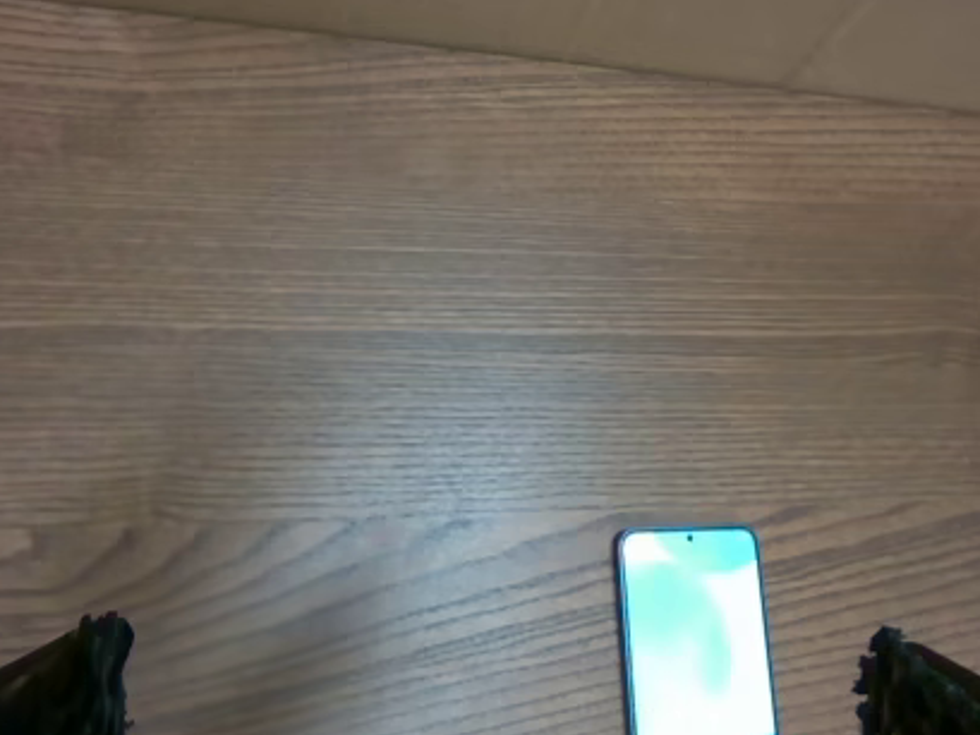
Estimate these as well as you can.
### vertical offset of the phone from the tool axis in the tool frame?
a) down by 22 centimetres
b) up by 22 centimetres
a

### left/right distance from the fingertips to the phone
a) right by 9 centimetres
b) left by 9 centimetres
a

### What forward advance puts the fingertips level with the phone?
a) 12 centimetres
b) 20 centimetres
b

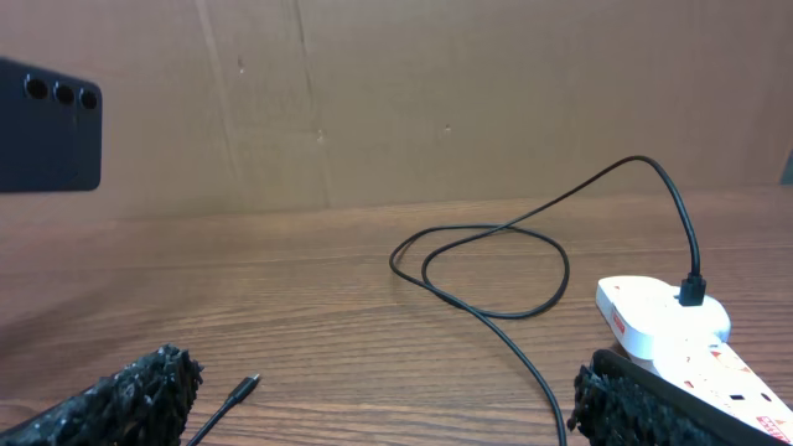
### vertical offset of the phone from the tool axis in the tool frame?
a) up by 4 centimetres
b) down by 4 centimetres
a

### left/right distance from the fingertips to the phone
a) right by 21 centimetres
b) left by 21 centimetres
b

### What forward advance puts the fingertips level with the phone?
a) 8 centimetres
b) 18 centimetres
b

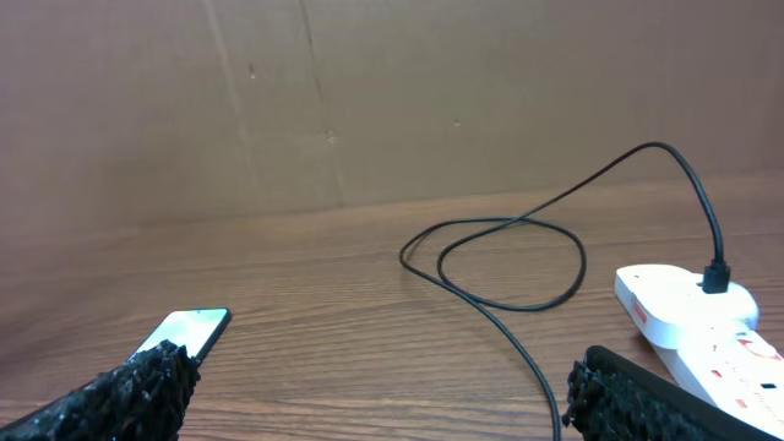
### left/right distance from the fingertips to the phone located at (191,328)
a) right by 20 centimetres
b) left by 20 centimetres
b

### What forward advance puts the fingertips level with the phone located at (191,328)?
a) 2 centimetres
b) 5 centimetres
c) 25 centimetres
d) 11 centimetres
c

